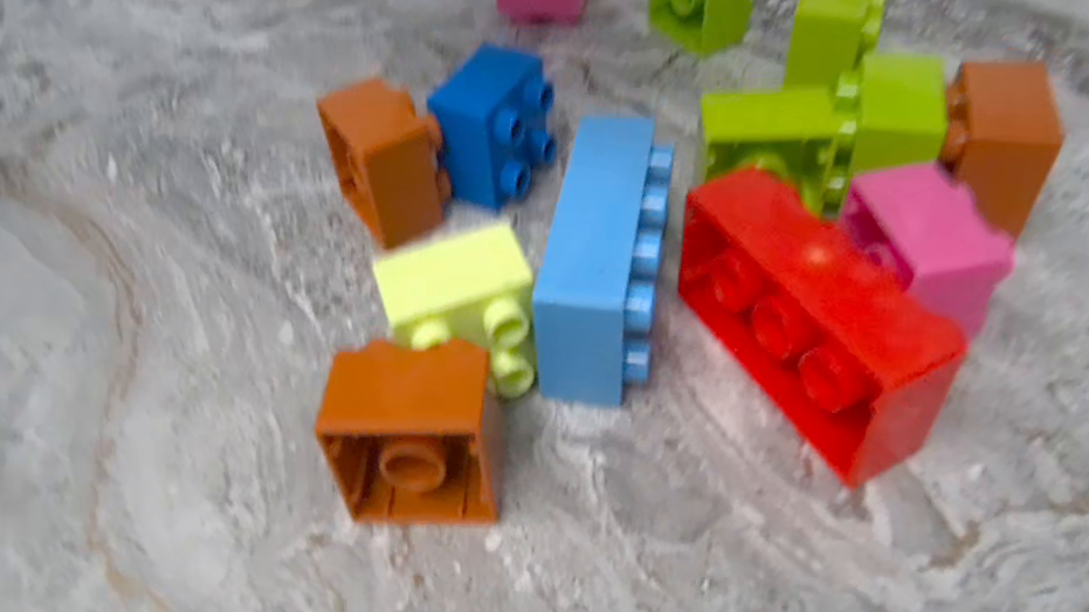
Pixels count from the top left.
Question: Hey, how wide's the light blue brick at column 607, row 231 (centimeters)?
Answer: Approx. 2.4 cm.

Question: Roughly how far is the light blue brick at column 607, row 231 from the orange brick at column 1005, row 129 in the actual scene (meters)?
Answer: Approx. 0.097 m.

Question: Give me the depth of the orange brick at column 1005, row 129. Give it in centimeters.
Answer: Approx. 18.1 cm.

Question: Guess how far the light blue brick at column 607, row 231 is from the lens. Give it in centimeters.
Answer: Approx. 16.9 cm.

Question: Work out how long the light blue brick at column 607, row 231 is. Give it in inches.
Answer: Approx. 2.6 in.

